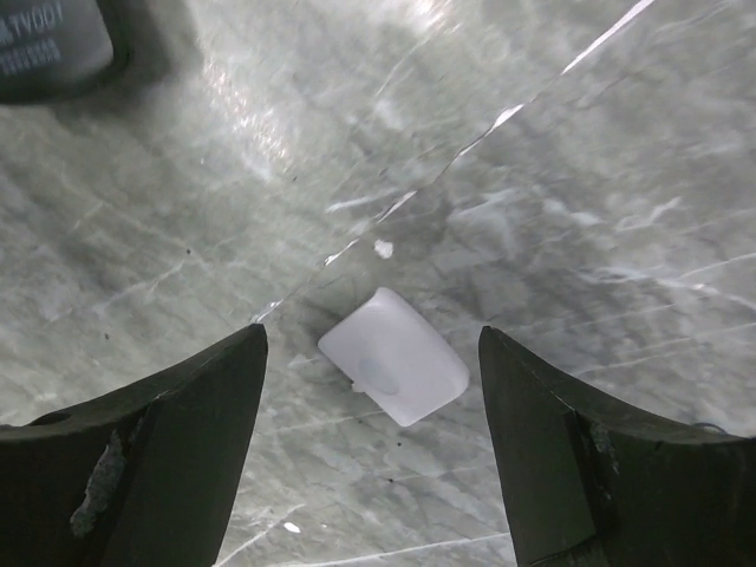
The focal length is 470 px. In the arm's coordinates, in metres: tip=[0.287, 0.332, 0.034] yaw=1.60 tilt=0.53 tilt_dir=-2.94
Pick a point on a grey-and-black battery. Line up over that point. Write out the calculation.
Grey-and-black battery: pixel (62, 46)
Going straight down, the gripper lands at: (377, 313)
Offset right in the picture ≈ -0.078 m
Offset up in the picture ≈ 0.085 m
Picture right, in the arm's axes = (cos(yaw), sin(yaw)) = (cos(1.60), sin(1.60)) = (-0.029, 1.000)
Picture up, in the arm's axes = (-sin(yaw), cos(yaw)) = (-1.000, -0.029)
Move = offset right · picture right + offset up · picture up = -0.078 · (-0.029, 1.000) + 0.085 · (-1.000, -0.029) = (-0.083, -0.080) m
Target = tip + move = (0.287, 0.332) + (-0.083, -0.080) = (0.204, 0.252) m
Length of the move = √((-0.083)² + (-0.080)²) = 0.115 m
Already lined up (within 0.02 m)? 0.115 ≥ 0.02, so no
